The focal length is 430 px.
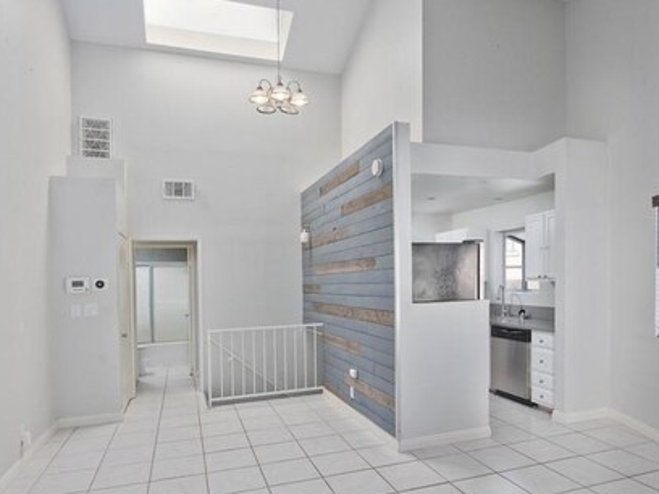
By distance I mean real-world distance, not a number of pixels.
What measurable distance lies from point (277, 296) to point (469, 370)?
3394 mm

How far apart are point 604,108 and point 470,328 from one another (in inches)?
110

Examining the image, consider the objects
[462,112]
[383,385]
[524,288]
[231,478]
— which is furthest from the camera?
[524,288]

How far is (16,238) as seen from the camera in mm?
3503

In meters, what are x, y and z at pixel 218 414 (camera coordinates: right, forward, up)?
(-1.26, 4.74, -1.92)

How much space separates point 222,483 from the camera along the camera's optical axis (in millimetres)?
3057

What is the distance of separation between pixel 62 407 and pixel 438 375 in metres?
3.85

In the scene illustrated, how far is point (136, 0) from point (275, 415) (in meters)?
5.22

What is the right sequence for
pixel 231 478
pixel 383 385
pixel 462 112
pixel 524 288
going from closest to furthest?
1. pixel 231 478
2. pixel 383 385
3. pixel 462 112
4. pixel 524 288

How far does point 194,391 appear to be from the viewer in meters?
5.87

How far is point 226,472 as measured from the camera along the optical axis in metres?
3.24

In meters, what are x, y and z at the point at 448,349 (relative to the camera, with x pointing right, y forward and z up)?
(1.07, 3.78, -0.94)

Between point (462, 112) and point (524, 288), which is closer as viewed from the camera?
point (462, 112)

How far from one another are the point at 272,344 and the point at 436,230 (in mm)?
3489

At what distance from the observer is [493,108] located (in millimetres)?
4865

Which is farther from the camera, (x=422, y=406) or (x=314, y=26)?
(x=314, y=26)

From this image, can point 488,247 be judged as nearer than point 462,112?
No

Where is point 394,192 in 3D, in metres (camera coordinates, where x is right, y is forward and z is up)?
(0.56, 3.66, 0.45)

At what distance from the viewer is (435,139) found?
4597 millimetres

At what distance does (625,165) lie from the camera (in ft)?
13.9

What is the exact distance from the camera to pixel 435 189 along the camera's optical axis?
502cm

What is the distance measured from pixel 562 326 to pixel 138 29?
626cm

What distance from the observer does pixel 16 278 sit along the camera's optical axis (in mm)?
3466
